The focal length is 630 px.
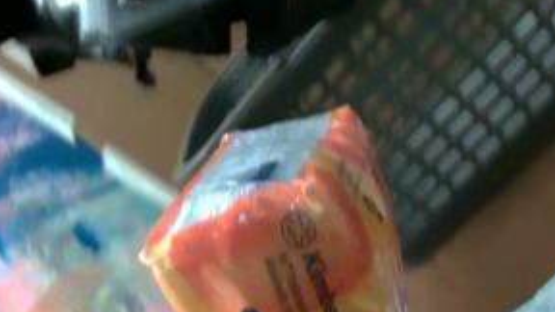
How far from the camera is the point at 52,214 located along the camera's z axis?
106.0 cm

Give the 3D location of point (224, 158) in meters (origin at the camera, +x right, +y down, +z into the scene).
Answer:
(-0.008, 0.001, 0.096)

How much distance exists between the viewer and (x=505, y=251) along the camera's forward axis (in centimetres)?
59.0

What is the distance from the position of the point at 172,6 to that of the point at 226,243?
0.725ft

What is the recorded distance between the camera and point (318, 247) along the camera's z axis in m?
0.068

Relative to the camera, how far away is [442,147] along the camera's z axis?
62.3 cm

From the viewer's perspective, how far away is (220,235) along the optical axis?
69 mm

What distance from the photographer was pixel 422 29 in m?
0.570

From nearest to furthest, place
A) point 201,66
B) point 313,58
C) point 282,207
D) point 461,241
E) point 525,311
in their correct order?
point 282,207 < point 525,311 < point 313,58 < point 461,241 < point 201,66

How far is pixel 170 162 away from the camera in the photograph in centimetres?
99.7

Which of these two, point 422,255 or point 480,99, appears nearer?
point 480,99

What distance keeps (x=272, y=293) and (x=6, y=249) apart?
43.75 inches

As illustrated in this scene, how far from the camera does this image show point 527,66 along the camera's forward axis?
594 millimetres

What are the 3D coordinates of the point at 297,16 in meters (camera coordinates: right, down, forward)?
(0.012, -0.077, 0.351)

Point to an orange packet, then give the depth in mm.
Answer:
(290, 272), 69 mm

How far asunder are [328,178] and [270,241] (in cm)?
1.1

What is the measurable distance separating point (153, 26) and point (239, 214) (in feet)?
0.744
